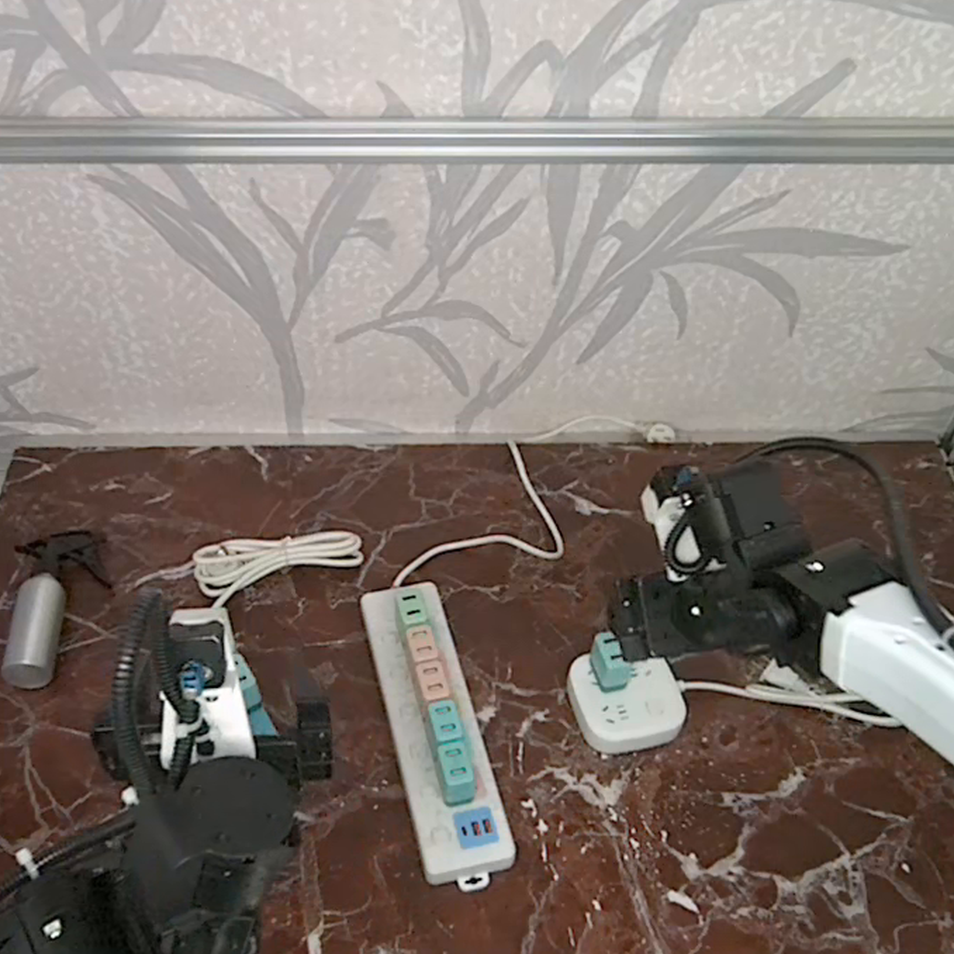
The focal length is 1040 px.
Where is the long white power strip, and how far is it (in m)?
(462, 846), 0.897 m
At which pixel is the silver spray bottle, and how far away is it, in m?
(31, 647), 1.024 m
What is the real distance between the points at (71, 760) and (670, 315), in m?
0.790
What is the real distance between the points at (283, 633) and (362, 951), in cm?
33.8
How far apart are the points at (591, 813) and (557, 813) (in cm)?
3.1
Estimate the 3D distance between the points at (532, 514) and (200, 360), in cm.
42.4
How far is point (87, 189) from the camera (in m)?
1.029
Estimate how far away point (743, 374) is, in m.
1.235
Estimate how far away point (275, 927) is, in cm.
88.4
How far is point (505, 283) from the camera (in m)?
1.127
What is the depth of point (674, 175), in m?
1.030
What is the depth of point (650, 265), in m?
1.112
